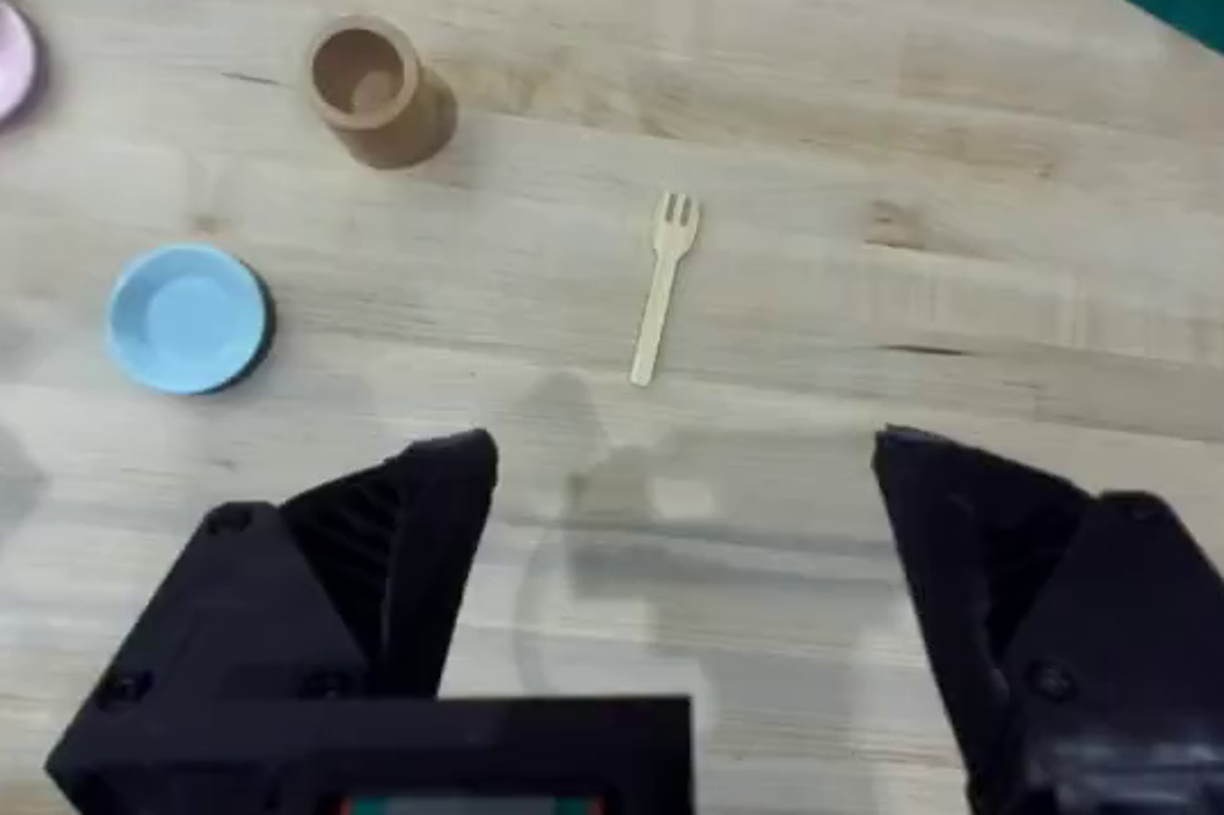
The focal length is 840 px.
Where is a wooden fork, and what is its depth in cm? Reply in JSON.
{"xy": [663, 284], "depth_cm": 46.8}
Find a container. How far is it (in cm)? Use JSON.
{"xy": [373, 90], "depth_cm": 44.4}
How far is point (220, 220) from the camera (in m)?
0.45
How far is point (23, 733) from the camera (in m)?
0.42
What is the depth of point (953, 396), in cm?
48.1
